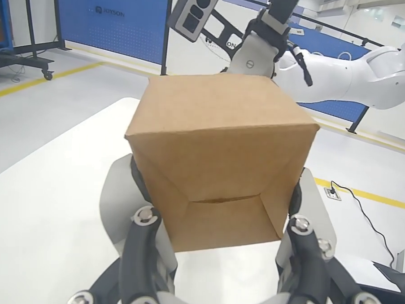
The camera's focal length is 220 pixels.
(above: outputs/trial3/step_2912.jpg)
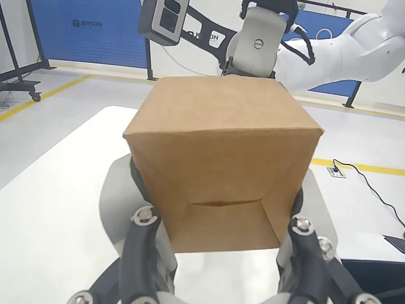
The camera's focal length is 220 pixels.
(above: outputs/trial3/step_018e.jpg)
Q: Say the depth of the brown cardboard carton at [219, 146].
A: The brown cardboard carton at [219, 146] sits about 89 millimetres away.
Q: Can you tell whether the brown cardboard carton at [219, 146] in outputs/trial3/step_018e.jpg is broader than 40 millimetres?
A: yes
